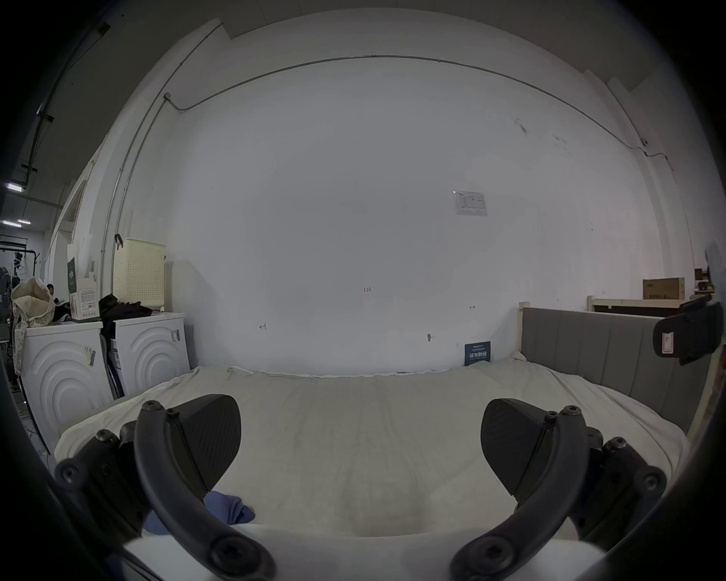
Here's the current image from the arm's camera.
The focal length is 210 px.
I want to know how far the spot at pixel (x=524, y=264) is from the camera. 114.2cm
I want to know how far the spot at pixel (x=510, y=133) is from the camera. 114.6cm
I want to know how far the spot at pixel (x=334, y=311) is from the camera. 119.2cm
I want to know how far the spot at pixel (x=191, y=325) is from the camera. 124.8cm
I want to know how far the spot at pixel (x=251, y=191) is from the camera. 123.6cm
I want to know how far the spot at pixel (x=239, y=354) is from the camera. 121.8cm
